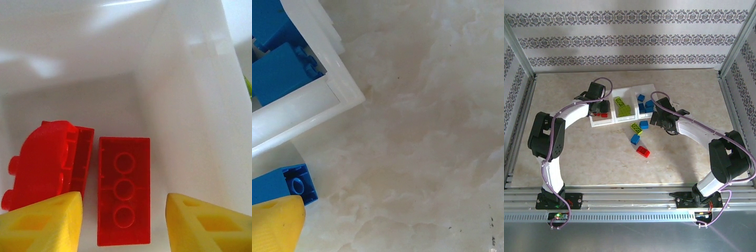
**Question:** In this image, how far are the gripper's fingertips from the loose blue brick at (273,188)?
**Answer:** Around 4.0 in to the loose blue brick at (273,188).

